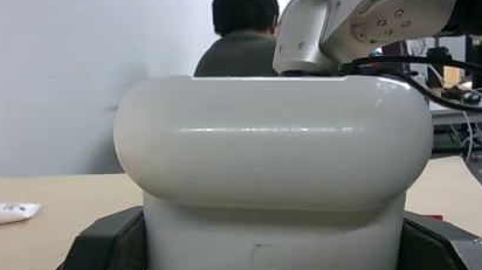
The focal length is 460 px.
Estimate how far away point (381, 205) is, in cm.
7.9
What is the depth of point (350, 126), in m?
0.073
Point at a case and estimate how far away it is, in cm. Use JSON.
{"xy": [270, 205], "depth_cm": 7.9}
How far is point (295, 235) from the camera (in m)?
0.082
